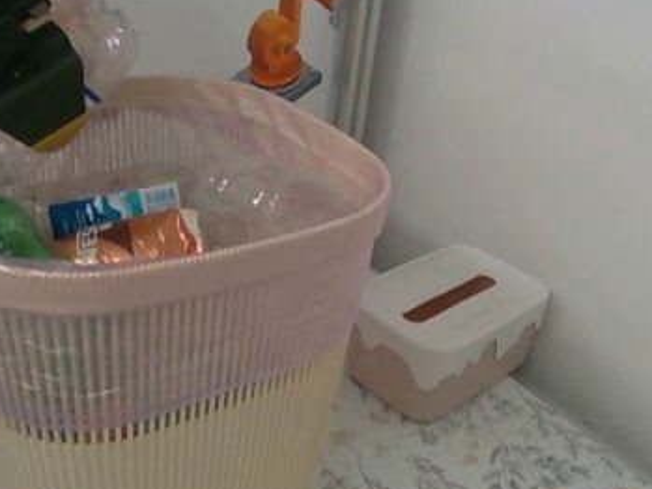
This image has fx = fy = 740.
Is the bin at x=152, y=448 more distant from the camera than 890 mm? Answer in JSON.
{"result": false}

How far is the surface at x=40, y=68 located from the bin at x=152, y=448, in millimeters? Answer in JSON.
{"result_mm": 202}

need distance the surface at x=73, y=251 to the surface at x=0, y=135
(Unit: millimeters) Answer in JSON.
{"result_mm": 101}

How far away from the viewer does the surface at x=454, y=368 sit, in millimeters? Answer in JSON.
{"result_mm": 657}

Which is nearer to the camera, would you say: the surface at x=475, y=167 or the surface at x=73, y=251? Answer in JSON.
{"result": "surface at x=73, y=251"}

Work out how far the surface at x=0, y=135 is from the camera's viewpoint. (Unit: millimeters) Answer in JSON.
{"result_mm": 462}

